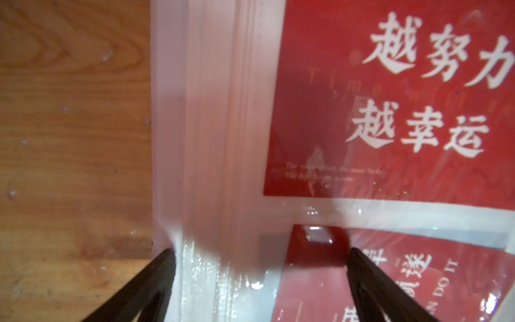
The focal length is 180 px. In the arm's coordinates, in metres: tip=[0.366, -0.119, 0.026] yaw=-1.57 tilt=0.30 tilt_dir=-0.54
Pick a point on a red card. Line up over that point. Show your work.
Red card: at (394, 116)
Going straight down, the gripper lands at: (256, 250)
Offset right in the picture ≈ 0.062 m
Offset up in the picture ≈ 0.068 m
Picture right, in the arm's axes = (cos(yaw), sin(yaw)) = (cos(-1.57), sin(-1.57)) = (0.001, -1.000)
Picture up, in the arm's axes = (-sin(yaw), cos(yaw)) = (1.000, 0.001)
Move = offset right · picture right + offset up · picture up = 0.062 · (0.001, -1.000) + 0.068 · (1.000, 0.001) = (0.068, -0.062) m
New position = tip + move = (0.366, -0.119) + (0.068, -0.062) = (0.434, -0.181) m
Length of the move = √(0.068² + (-0.062)²) = 0.092 m
Lined up already (within 0.02 m)? 0.092 ≥ 0.02, so no
